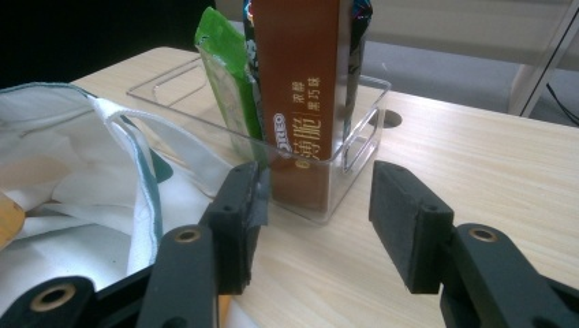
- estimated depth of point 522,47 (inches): 47.0
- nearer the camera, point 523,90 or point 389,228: point 389,228
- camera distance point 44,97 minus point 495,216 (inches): -2.7
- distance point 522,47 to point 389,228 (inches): 59.7
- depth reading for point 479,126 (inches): 15.0
